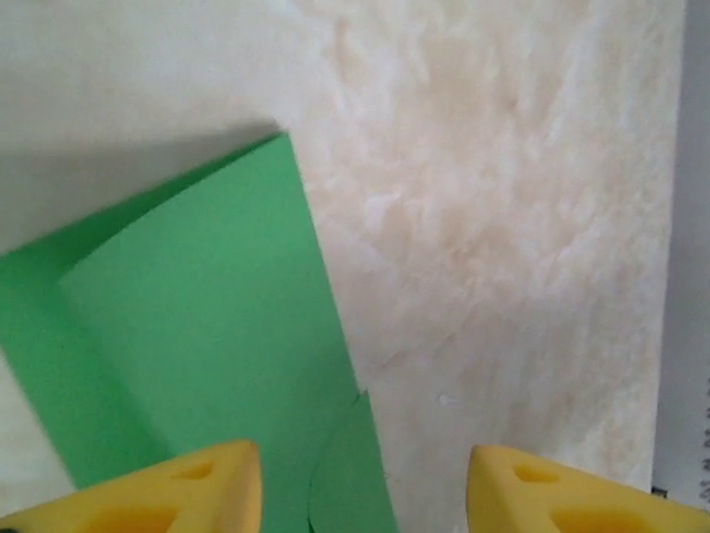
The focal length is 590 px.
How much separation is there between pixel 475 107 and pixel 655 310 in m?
0.402

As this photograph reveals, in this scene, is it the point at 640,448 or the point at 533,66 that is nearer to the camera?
the point at 533,66

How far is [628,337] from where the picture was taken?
507mm

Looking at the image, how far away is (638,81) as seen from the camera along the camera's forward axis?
0.476 metres

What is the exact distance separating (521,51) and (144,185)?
23.1 cm

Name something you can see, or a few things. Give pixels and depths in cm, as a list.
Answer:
- counter (490, 117): 28.5 cm
- sheet (189, 328): 16.3 cm

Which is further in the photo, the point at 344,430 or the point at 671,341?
the point at 671,341

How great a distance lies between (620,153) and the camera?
452 mm

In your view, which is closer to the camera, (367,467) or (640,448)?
(367,467)

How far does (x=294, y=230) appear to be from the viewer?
187mm

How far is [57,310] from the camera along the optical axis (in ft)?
0.445

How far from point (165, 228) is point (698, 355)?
2.173 ft

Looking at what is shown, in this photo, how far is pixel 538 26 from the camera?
0.319 metres

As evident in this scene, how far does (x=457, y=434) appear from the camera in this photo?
28.7 cm

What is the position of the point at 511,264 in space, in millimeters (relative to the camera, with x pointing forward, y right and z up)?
(317, 84, 1)

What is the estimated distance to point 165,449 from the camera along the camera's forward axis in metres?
0.160

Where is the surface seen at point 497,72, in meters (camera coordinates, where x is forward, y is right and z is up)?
(0.288, 0.070, 0.095)
